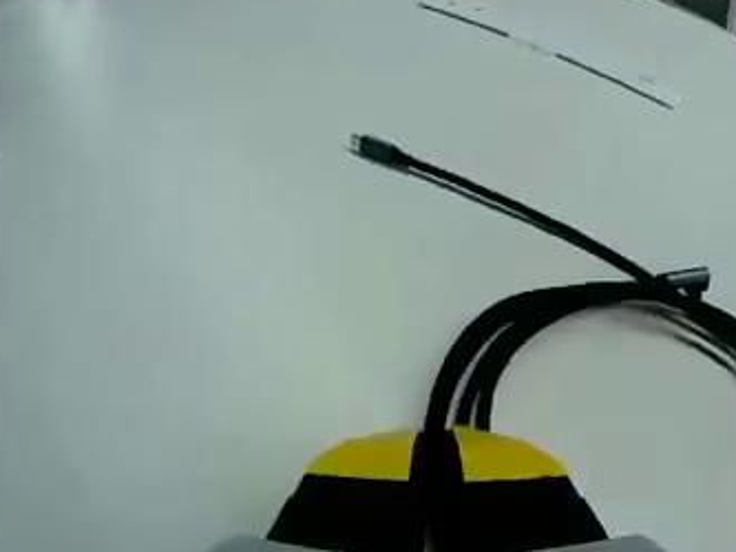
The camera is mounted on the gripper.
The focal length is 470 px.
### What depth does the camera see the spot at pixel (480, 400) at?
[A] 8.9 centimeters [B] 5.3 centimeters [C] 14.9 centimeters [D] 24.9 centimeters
C

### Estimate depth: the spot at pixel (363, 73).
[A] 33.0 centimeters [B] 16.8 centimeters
A

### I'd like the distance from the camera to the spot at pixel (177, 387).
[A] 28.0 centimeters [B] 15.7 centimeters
B

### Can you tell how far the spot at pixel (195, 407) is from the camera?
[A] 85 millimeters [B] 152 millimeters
B

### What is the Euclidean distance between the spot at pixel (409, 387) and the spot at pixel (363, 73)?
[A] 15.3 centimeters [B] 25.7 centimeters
B

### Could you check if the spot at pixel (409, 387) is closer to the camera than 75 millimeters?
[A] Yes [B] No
B

